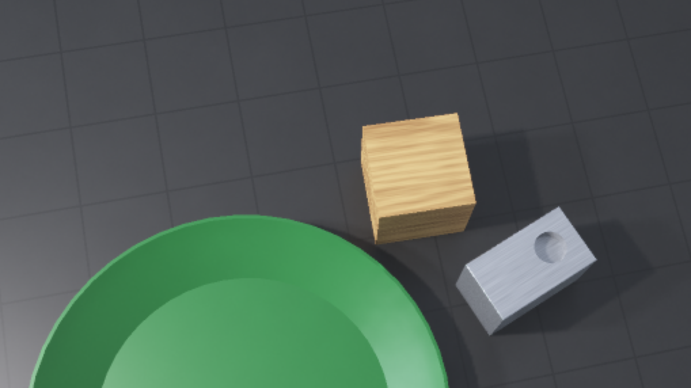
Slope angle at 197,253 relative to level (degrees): 37
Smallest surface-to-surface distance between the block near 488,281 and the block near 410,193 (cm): 2.7
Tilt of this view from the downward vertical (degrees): 19
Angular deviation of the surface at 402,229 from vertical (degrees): 0
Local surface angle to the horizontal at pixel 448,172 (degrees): 0
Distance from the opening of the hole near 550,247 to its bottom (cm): 1.0
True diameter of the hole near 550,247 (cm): 1.9
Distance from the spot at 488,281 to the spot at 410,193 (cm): 6.8
